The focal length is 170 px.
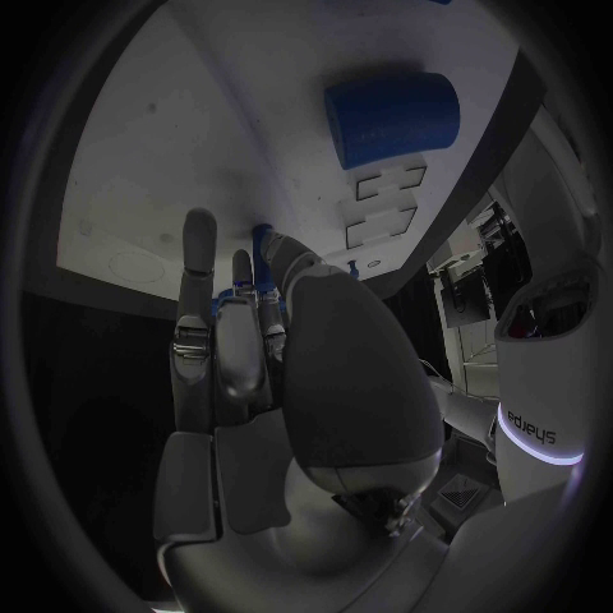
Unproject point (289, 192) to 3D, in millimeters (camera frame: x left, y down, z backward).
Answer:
(9, -64, -109)

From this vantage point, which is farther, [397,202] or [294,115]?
[397,202]

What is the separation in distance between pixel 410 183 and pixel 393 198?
17 millimetres

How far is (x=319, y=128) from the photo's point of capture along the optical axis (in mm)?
72

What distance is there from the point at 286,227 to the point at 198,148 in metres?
0.082

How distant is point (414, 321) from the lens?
3.889 feet

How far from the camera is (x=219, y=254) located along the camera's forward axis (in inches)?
5.58

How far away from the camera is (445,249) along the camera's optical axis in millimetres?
1142

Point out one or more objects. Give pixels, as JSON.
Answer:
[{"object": "blue cylinder", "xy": [388, 118]}]

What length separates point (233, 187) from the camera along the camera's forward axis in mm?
83

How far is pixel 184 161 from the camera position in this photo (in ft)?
0.195

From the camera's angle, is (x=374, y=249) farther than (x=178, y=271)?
Yes

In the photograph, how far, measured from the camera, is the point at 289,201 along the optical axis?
115 millimetres

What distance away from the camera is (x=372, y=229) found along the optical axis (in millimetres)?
144

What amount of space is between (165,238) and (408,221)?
20.4 centimetres

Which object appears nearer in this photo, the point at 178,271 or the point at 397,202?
the point at 397,202

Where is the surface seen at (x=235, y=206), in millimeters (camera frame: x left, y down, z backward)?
(42, -50, -96)

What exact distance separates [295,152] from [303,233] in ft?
0.251
